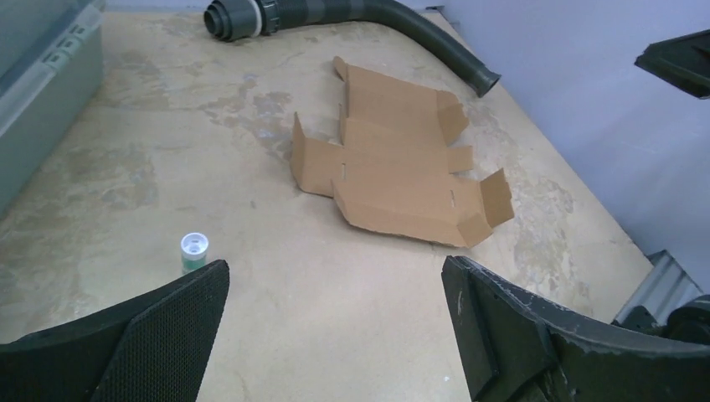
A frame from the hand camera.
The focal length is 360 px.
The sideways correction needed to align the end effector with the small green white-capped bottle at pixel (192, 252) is 123 millimetres left.
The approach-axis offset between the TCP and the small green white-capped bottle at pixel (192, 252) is 78 millimetres.
